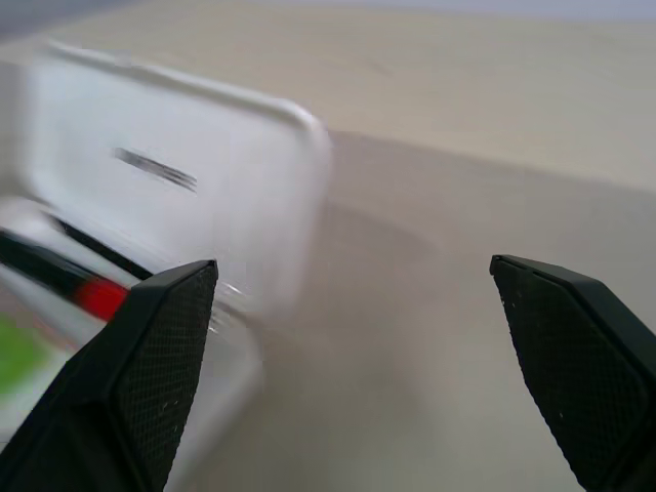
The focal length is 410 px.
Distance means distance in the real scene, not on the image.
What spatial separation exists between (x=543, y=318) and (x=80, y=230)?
10.22 inches

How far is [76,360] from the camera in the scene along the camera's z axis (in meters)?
0.059

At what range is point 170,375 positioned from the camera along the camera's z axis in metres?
0.071

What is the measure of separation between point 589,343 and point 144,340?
73mm

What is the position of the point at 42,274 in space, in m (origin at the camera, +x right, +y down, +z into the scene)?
(-0.157, 0.017, 0.223)

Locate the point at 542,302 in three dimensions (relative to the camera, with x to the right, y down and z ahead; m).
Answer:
(0.044, 0.012, 0.080)

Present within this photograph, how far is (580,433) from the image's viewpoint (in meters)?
0.068

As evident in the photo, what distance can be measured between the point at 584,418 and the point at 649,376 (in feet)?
0.051

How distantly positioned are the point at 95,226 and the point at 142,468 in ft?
0.726

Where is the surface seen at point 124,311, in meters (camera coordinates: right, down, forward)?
(-0.034, 0.011, 0.068)

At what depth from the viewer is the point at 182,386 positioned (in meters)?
0.078

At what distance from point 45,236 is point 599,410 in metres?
0.290

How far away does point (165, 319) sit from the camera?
0.231 ft

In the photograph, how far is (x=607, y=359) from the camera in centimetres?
6.3

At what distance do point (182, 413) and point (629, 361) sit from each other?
0.076m

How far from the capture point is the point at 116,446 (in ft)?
0.185

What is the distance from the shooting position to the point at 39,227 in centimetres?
25.8

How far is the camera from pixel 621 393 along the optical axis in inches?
2.35
